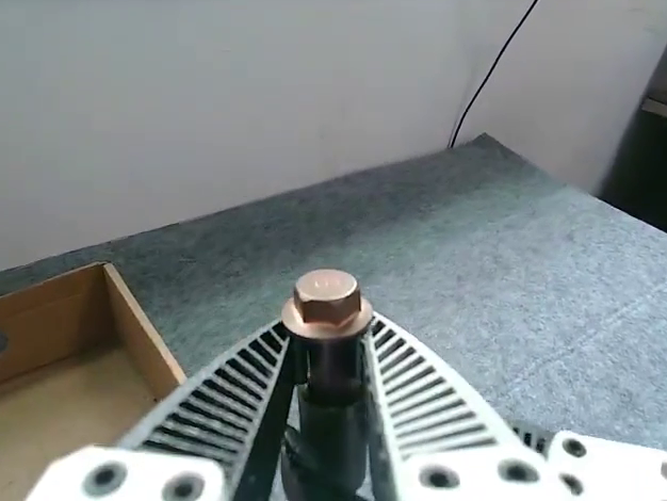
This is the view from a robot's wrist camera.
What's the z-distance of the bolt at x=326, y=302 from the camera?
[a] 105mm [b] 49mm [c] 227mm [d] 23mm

[a]

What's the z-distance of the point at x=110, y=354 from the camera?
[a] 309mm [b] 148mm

[a]

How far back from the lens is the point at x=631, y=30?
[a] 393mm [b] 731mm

[b]

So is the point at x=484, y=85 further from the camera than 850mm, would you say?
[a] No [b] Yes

[a]

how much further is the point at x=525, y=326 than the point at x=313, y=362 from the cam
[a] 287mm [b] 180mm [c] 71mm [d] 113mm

[a]

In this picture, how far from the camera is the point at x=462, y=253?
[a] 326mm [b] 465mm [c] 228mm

[b]

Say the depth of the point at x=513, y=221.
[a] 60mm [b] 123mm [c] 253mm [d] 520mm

[d]

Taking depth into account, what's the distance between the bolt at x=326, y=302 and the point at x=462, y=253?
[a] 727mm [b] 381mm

[b]

